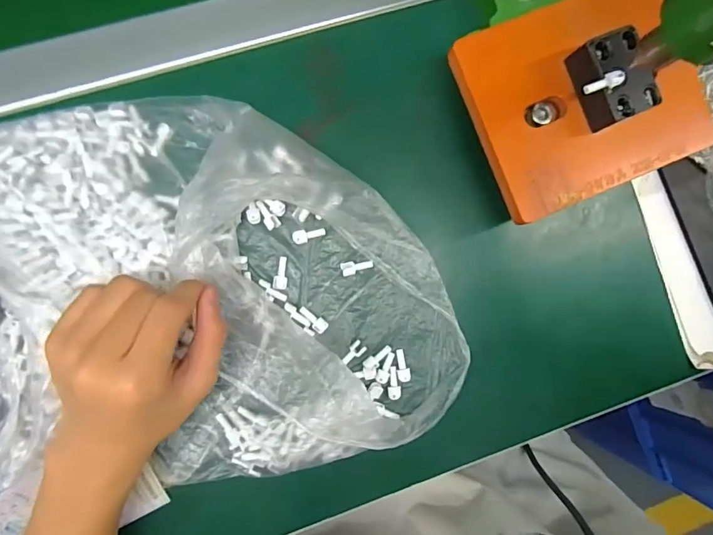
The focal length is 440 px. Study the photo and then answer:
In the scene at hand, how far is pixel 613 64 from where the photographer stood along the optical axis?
278 millimetres

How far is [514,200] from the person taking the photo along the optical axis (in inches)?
11.78

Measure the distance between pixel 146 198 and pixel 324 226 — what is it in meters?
0.125

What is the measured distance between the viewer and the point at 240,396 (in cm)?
31.8

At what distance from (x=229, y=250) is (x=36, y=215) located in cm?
11.8

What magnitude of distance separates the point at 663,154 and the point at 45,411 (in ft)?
1.448

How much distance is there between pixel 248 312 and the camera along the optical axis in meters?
0.303

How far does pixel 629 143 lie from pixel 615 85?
1.91 inches

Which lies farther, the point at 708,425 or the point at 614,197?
the point at 708,425

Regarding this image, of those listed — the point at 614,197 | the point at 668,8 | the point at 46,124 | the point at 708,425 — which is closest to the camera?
the point at 668,8

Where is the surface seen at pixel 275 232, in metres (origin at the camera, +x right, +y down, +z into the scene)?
(-0.059, -0.026, 0.323)

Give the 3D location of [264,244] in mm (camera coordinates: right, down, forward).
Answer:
(-67, -17, 322)

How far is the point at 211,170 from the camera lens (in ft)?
0.886

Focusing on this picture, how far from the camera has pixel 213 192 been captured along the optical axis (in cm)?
27.0

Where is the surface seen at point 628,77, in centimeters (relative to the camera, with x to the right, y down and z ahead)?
(17.2, -11.9, 27.8)

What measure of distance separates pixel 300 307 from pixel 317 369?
4.7cm

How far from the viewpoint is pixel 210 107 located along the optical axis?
0.998ft

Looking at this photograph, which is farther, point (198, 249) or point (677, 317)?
point (677, 317)

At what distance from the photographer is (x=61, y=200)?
0.283 m

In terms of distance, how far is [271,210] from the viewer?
316 millimetres

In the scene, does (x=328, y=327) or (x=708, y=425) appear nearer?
(x=328, y=327)

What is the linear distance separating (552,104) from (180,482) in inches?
14.65

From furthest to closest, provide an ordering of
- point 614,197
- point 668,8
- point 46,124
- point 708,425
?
1. point 708,425
2. point 614,197
3. point 46,124
4. point 668,8
